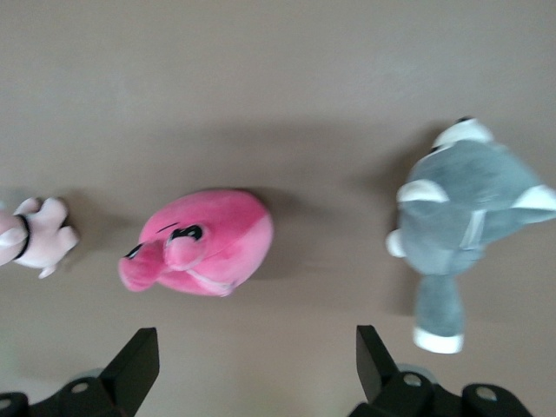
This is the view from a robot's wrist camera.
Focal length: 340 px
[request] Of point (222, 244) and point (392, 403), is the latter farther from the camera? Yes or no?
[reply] No
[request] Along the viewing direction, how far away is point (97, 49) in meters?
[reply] 0.500
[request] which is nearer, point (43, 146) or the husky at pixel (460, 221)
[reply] husky at pixel (460, 221)
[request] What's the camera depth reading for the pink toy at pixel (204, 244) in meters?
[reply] 0.373
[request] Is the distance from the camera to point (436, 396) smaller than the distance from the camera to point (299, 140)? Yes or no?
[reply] Yes
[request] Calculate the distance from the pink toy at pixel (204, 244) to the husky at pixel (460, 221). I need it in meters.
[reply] 0.265
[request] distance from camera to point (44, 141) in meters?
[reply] 0.566
